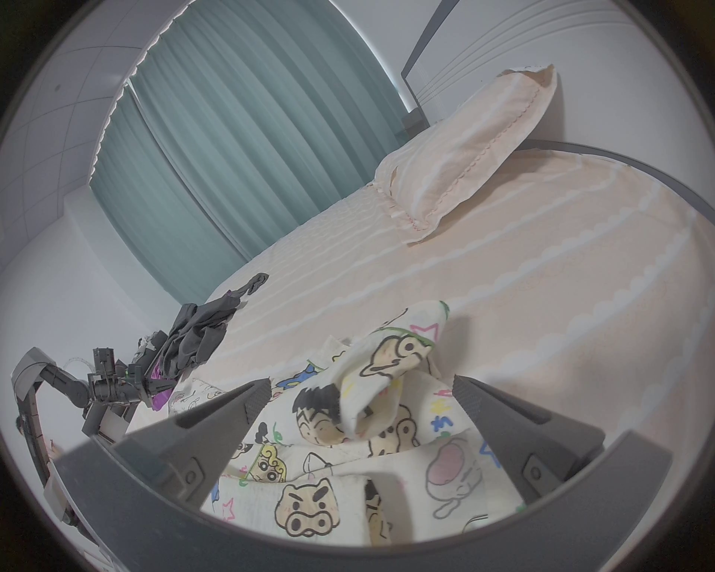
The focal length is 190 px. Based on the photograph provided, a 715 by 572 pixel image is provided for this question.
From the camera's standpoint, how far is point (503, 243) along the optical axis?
18.8 centimetres

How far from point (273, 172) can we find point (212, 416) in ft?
5.236

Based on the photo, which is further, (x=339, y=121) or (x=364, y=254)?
(x=339, y=121)

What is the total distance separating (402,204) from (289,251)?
1.739 ft

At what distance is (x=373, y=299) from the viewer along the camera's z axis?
238 millimetres

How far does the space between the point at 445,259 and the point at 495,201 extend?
154mm

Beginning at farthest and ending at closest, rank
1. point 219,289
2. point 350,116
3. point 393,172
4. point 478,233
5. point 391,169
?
point 219,289 > point 350,116 > point 391,169 > point 393,172 > point 478,233

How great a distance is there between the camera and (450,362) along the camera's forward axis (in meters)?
0.136

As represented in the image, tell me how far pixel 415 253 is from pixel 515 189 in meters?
0.210

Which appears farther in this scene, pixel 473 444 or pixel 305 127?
pixel 305 127

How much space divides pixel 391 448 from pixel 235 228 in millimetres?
1875

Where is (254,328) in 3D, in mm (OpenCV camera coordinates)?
(-216, 89, 376)

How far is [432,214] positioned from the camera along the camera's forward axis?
0.286 metres

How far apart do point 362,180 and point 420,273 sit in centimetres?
131.5

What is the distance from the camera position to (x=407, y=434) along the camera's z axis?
97mm

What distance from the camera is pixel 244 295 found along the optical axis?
65.4 centimetres

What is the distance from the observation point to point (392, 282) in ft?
0.801

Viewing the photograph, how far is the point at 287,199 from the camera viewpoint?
1365 millimetres

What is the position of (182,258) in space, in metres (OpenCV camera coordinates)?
(-1.907, -0.307, 1.650)

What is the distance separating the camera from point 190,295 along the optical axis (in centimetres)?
194.6

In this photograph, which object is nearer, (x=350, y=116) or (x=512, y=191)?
(x=512, y=191)

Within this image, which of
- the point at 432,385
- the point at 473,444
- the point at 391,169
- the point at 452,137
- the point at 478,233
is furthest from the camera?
the point at 391,169

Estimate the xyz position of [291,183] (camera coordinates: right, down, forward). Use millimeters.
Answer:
(-486, -767, 1295)
